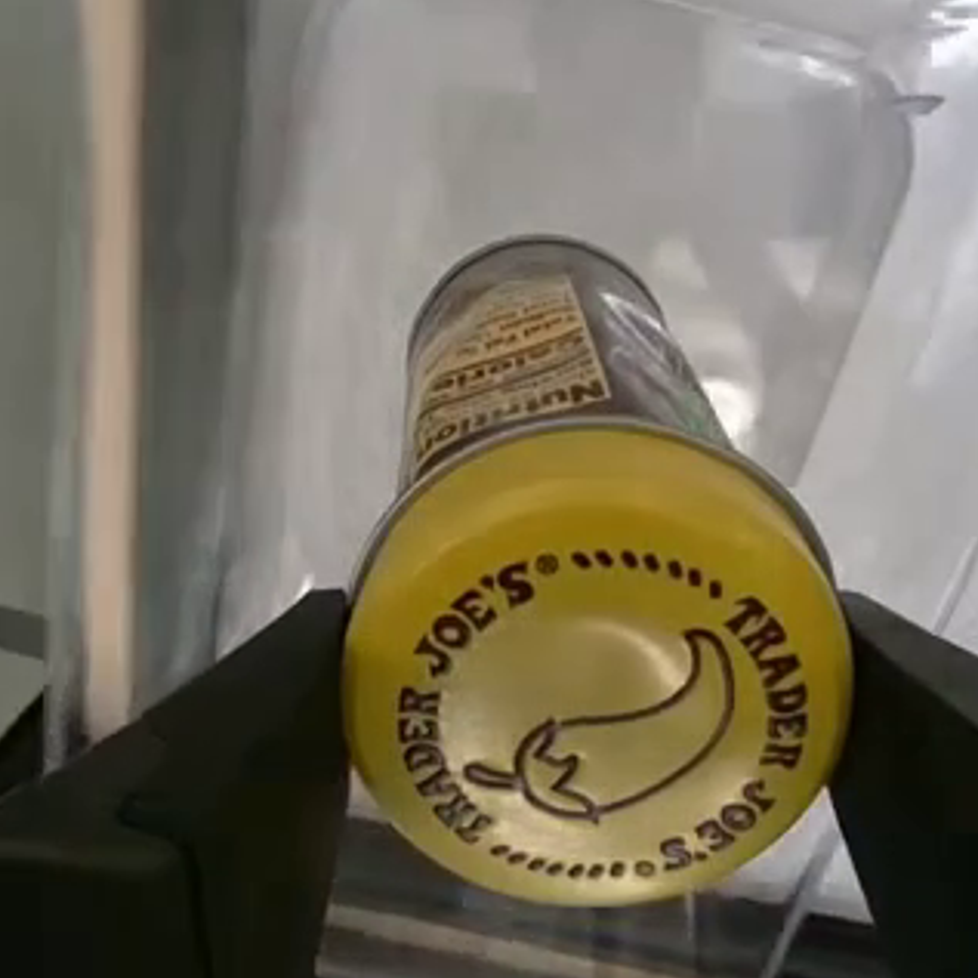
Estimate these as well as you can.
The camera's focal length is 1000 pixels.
<question>The yellow lid is how far from the camera? Answer in centimetres. Return JSON.</question>
<answer>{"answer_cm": 9.1}</answer>
<question>How wide do my fingers need to spread to hold the yellow lid? Answer in centimetres. Return JSON.</question>
<answer>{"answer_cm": 4.6}</answer>
